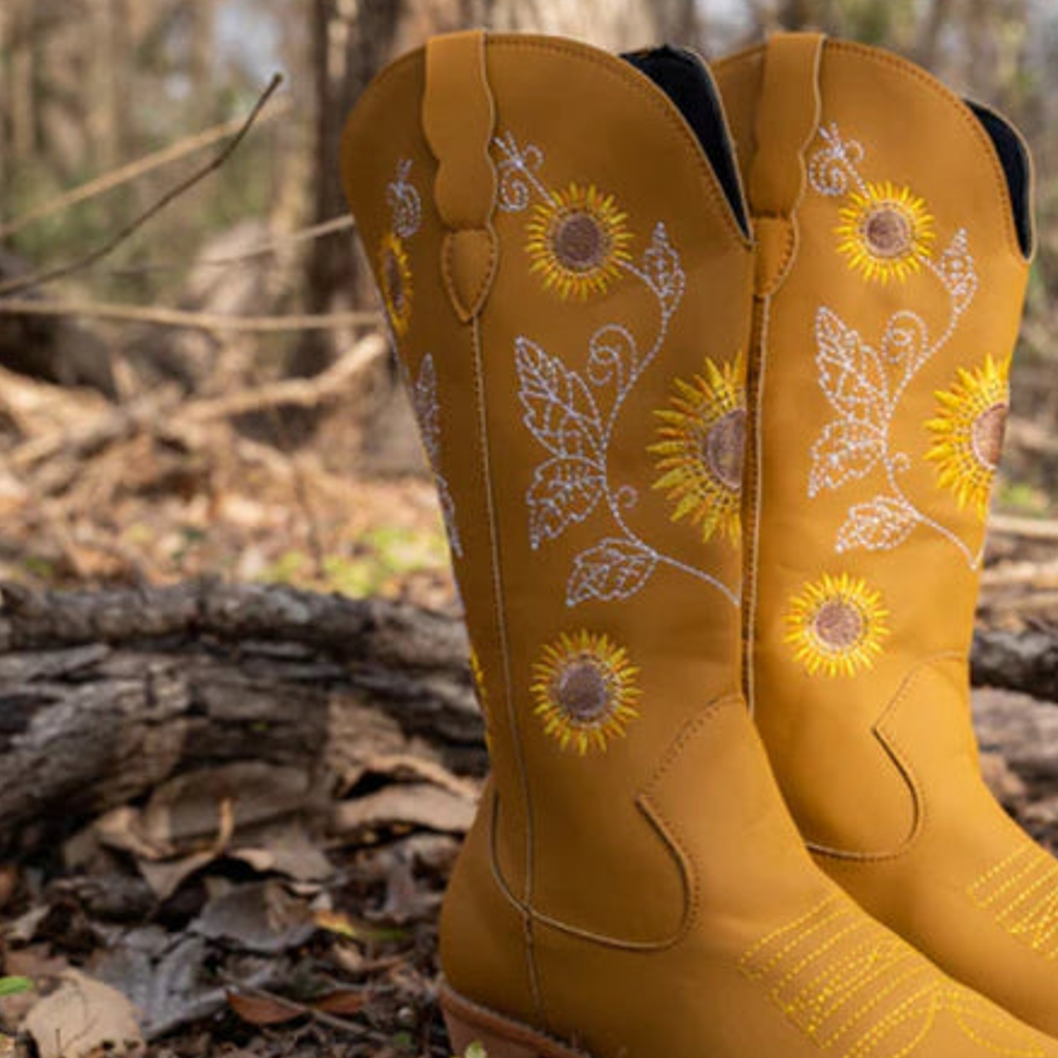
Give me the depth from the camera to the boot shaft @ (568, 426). 24.7 inches
